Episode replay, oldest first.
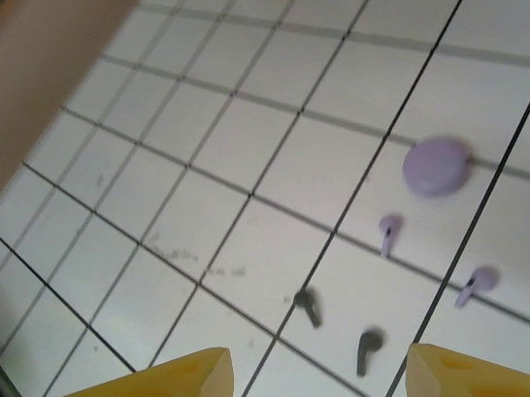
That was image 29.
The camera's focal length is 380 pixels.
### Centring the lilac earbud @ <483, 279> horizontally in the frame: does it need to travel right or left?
Left

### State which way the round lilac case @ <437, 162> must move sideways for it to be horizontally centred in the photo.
Left

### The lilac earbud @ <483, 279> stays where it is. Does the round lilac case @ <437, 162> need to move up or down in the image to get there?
Down

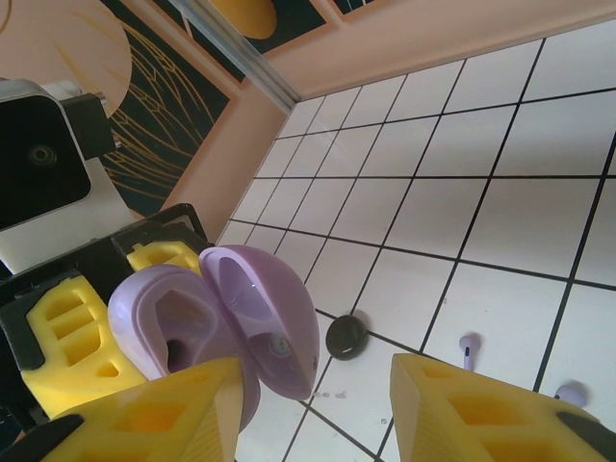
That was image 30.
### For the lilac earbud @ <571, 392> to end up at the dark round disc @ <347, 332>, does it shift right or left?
Left

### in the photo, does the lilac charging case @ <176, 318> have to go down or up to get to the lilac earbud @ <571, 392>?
Down

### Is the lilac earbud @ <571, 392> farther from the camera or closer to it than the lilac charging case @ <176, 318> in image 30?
Farther

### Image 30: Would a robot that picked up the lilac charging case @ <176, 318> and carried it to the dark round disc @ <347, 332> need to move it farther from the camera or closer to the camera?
Farther

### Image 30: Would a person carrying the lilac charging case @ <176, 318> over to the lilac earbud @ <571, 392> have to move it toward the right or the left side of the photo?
Right

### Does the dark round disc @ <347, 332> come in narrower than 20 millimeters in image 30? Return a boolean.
False

